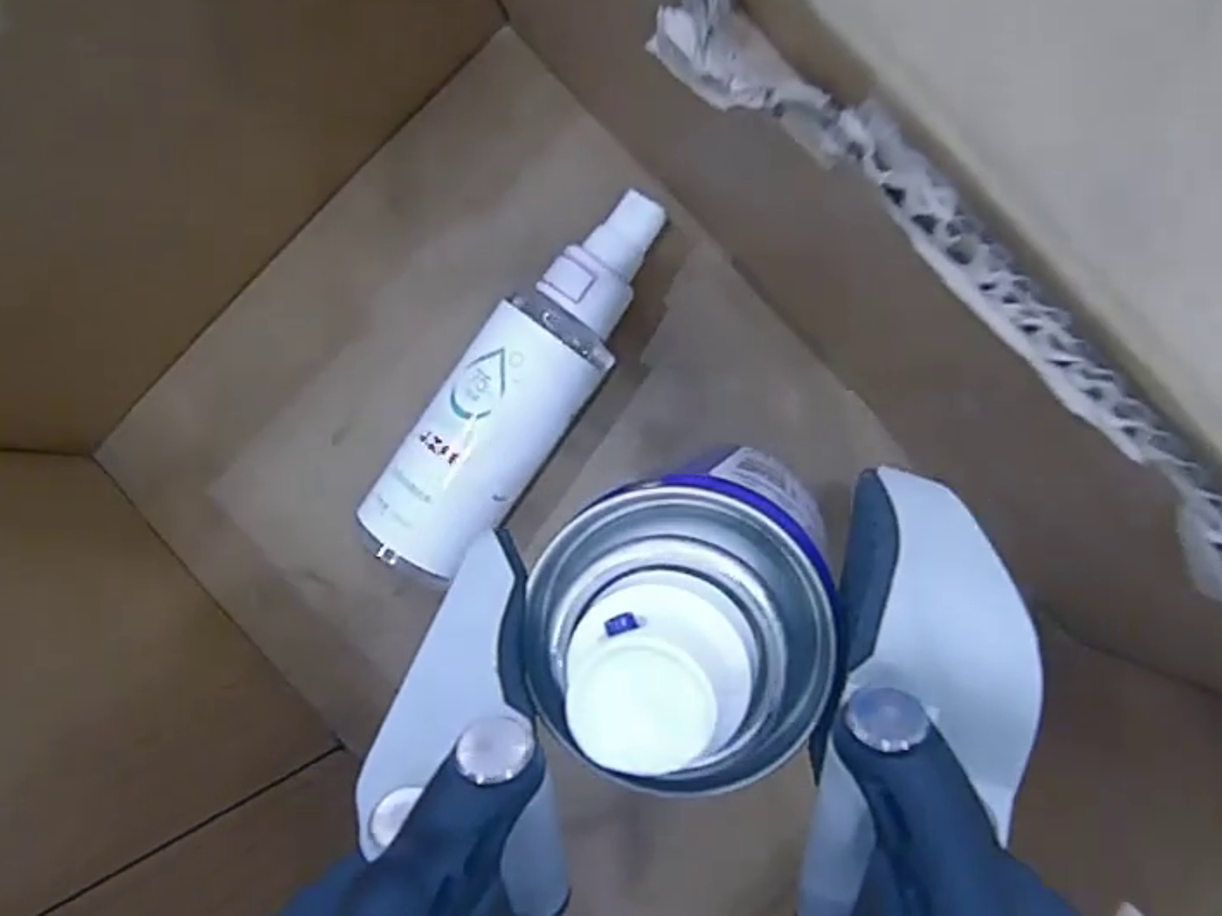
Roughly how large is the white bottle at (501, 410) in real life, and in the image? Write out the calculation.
Physical size ≈ 14.2 cm
Edge pixels: (395, 561), (651, 200)
Size in pixels = sqrt((651 - 395)^2 + (561 - 200)^2) = 443 px
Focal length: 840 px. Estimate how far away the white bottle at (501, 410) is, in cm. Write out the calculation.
Depth = focal length * physical size / size in pixels = 840 * 14.2 / 443 = 26.9 cm
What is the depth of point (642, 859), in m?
0.295
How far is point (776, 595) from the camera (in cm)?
11.2
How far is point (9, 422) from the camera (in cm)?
26.6
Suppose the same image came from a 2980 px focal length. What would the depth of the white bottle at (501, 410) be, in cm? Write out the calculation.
Depth = focal length * physical size / size in pixels = 2980 * 14.2 / 443 = 95.5 cm
